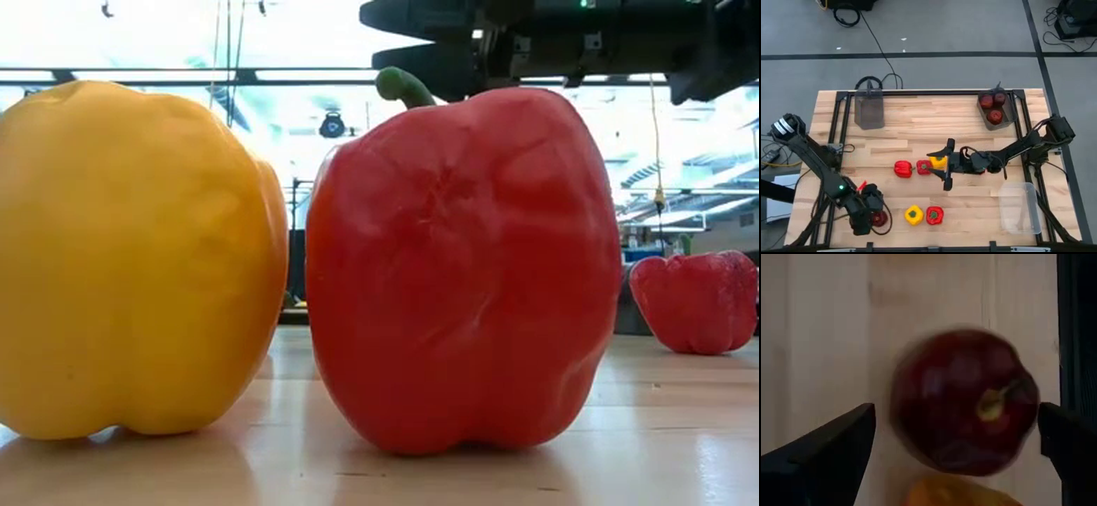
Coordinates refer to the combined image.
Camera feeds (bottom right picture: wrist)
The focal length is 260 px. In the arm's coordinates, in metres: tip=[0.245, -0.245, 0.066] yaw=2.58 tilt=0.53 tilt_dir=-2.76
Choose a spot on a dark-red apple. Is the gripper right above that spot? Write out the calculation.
Dark-red apple: pixel (963, 398)
Where the gripper would land: (959, 416)
Offset right in the picture ≈ 0.000 m
Offset up in the picture ≈ 0.007 m
Picture right, in the arm's axes = (cos(yaw), sin(yaw)) = (cos(2.58), sin(2.58)) = (-0.846, 0.533)
Picture up, in the arm's axes = (-sin(yaw), cos(yaw)) = (-0.533, -0.846)
Move = offset right · picture right + offset up · picture up = 0.000 · (-0.846, 0.533) + 0.007 · (-0.533, -0.846) = (-0.004, -0.006) m
Target = tip + move = (0.245, -0.245) + (-0.004, -0.006) = (0.241, -0.251) m
Distance to move = √((-0.004)² + (-0.006)²) = 0.007 m
Lined up (within 0.02 m)? 0.007 < 0.02, so yes
